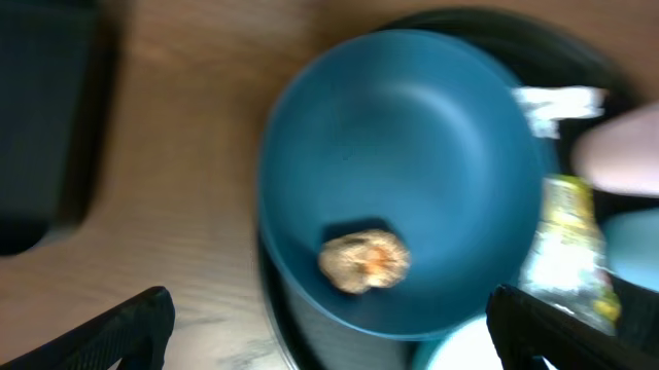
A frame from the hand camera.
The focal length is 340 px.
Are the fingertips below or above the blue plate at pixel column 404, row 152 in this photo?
below
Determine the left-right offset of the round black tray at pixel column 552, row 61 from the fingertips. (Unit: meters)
0.196 m to the right
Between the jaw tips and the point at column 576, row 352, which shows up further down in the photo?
the point at column 576, row 352
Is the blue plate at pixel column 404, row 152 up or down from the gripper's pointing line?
down
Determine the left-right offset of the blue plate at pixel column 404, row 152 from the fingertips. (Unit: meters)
0.058 m to the right
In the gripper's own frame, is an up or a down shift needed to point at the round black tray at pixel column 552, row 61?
up
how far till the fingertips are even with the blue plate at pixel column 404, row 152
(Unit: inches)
~7.2 in
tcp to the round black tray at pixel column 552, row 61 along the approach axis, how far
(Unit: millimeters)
~244 mm
